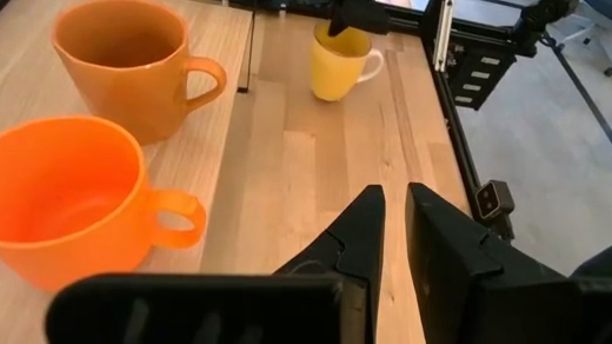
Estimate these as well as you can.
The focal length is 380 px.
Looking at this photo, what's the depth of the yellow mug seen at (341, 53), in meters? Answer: 0.631 meters
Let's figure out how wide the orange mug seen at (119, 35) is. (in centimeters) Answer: 9.7 centimeters
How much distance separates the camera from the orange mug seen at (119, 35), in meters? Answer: 0.319 meters
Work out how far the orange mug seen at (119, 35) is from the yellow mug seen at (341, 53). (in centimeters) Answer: 36.1 centimeters
